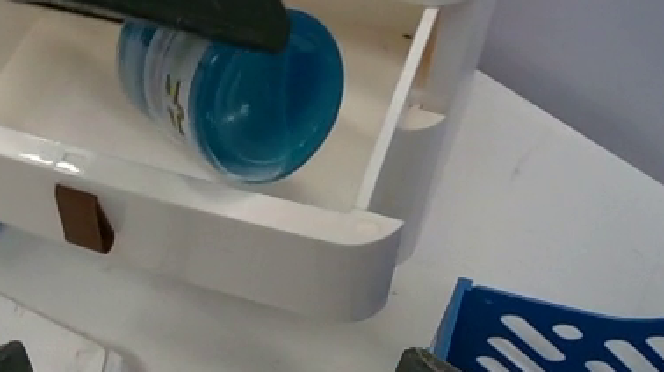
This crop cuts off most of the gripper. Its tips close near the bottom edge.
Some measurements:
Along where the gripper points, the separation between its tips and the jar is 12.1 cm.
Centering the tool tip on the jar calls for a sideways translation of 0.2 cm right.
